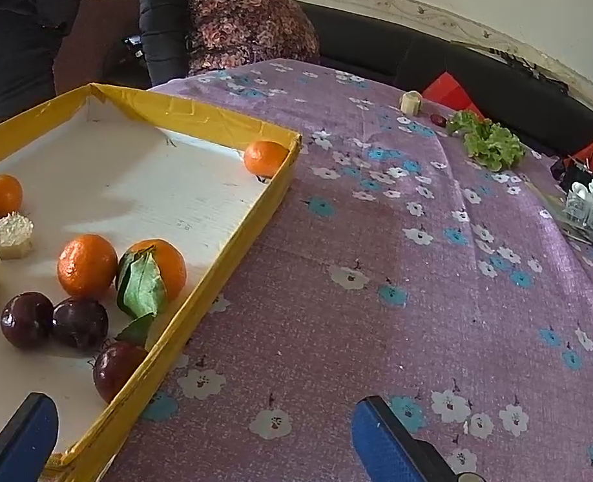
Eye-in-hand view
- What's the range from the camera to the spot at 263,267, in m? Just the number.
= 0.252
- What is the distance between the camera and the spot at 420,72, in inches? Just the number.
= 55.6
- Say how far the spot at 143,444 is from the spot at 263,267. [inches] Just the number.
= 5.4
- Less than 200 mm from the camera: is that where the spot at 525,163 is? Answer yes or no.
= no
